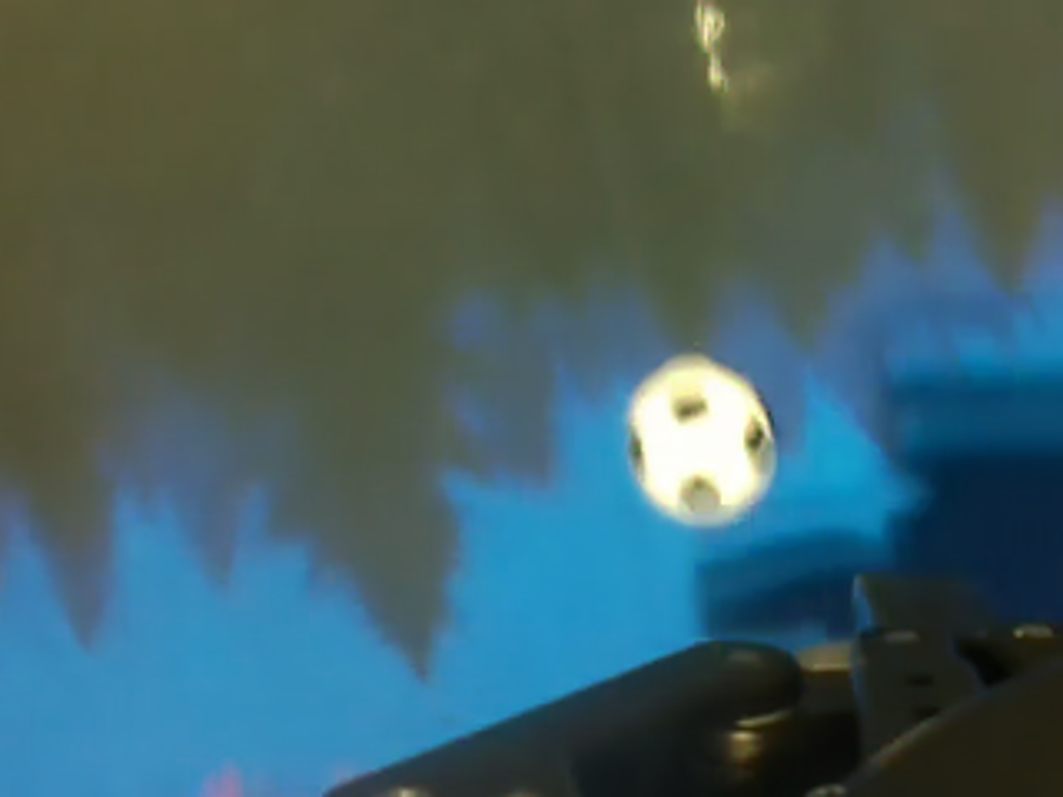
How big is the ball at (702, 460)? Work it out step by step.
Actual span ≈ 4.1 cm
Endpoints: (702, 356), (702, 526)
Apparent span = 526 - 356 = 170 px
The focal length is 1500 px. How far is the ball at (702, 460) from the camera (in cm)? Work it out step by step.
Distance from the camera = focal length * actual span / apparent span = 1500 * 4.1 / 170 = 36.2 cm
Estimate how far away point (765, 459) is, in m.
0.363
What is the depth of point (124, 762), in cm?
40.2
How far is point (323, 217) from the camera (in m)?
0.391
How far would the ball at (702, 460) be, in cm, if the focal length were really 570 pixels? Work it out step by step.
Distance from the camera = focal length * actual span / apparent span = 570 * 4.1 / 170 = 13.7 cm
